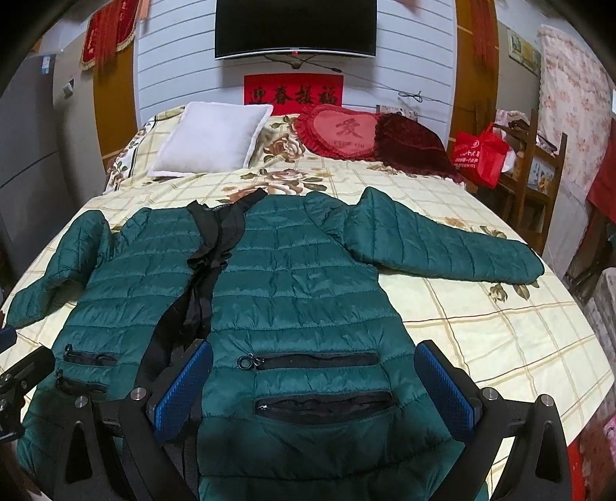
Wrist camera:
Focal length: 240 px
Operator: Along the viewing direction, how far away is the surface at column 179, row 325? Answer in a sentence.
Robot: It's about 21.2 cm away.
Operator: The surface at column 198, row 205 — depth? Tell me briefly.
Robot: Approximately 45.4 cm.
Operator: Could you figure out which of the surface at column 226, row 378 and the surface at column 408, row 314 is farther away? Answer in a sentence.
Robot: The surface at column 408, row 314 is the more distant one.
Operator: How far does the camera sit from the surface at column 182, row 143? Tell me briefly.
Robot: About 75.7 cm.
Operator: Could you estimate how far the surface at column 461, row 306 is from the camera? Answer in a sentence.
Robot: The surface at column 461, row 306 sits about 27.1 cm away.
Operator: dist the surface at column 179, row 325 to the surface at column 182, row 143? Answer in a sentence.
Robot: I'd say 81.0 cm.
